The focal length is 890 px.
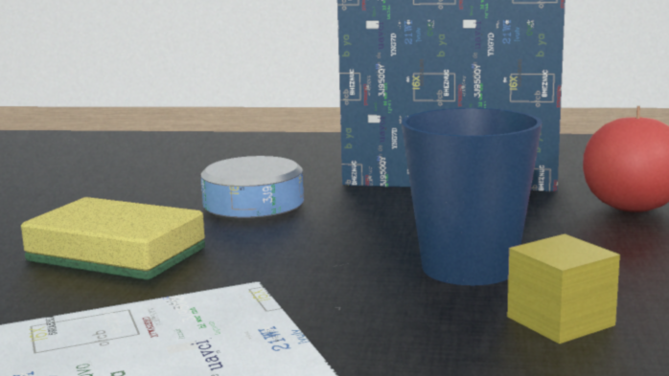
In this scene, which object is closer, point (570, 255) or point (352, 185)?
point (570, 255)

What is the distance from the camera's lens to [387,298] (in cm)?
56.3

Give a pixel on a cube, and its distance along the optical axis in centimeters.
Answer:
[563, 287], 48.6 centimeters

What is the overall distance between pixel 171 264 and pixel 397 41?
0.286m

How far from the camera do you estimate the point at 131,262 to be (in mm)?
606

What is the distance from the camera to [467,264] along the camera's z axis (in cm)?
57.3

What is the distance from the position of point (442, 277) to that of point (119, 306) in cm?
20.8

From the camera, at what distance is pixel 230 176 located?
28.50 inches

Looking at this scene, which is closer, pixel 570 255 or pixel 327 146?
pixel 570 255

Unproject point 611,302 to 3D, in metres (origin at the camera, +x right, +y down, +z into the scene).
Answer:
(0.158, 0.066, 0.509)

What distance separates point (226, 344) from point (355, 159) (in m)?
0.334

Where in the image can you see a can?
(252, 188)

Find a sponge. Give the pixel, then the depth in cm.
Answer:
(114, 237), 60.7 cm

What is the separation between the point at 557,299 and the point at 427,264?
12.0 cm

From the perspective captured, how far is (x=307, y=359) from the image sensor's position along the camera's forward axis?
48.5 cm

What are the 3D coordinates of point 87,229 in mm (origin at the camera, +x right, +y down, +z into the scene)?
(-172, 29, 623)

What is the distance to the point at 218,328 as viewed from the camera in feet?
1.726

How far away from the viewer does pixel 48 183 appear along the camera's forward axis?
2.804 feet

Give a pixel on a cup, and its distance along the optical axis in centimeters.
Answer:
(470, 188), 55.2 centimeters

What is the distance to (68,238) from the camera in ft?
2.048
